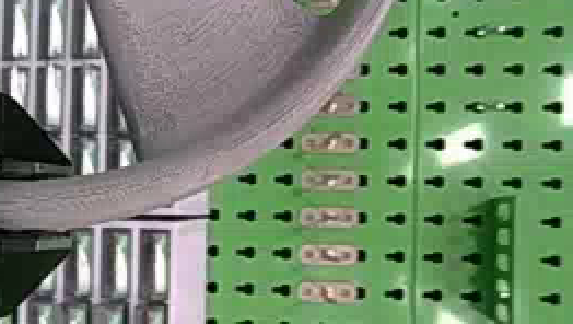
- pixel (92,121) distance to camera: 48.5 cm
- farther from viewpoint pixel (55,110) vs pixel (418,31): pixel (418,31)
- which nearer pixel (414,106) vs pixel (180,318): pixel (180,318)
